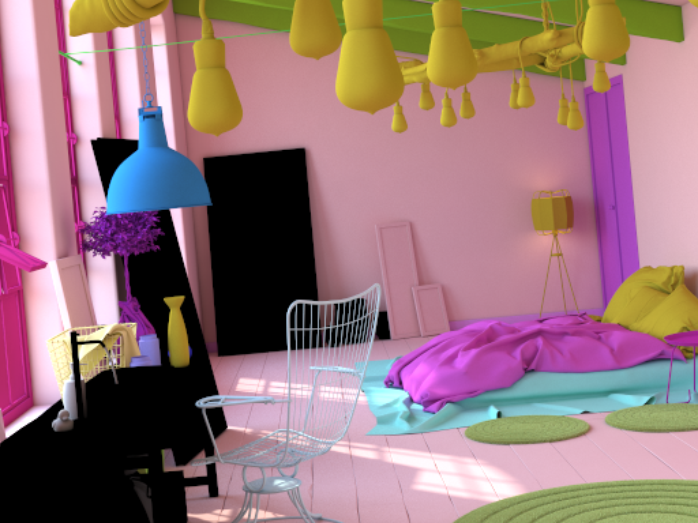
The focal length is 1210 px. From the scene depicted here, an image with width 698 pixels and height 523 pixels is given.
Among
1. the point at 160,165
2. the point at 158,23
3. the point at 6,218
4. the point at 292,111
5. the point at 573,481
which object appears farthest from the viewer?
the point at 292,111

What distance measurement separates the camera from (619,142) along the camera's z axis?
12.4m

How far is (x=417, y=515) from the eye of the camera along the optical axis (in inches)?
250

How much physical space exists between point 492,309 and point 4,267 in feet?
27.5

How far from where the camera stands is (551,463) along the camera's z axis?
7.21 meters

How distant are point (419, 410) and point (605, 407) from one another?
136cm

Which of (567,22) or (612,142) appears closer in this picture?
(567,22)

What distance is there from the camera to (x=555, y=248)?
13682 millimetres

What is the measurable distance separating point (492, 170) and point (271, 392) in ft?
14.4

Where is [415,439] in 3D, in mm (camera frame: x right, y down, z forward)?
(437, 1184, 8192)

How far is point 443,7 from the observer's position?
2.38m

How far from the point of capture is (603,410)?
861 cm

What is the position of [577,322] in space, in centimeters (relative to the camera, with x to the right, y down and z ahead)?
(191, 50, 1032)

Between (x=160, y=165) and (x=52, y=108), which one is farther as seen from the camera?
(x=52, y=108)

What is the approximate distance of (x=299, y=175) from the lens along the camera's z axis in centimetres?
1346

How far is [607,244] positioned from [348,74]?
1193cm

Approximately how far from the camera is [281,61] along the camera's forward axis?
13.5m

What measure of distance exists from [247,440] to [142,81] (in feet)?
11.3

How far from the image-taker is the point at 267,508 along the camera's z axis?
6.70 meters

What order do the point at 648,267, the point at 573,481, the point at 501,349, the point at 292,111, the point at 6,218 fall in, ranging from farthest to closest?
the point at 292,111, the point at 648,267, the point at 501,349, the point at 573,481, the point at 6,218

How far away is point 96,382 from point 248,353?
7.95m

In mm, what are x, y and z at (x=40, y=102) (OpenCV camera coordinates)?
(-1645, -846, 6329)

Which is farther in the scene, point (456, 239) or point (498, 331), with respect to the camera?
point (456, 239)
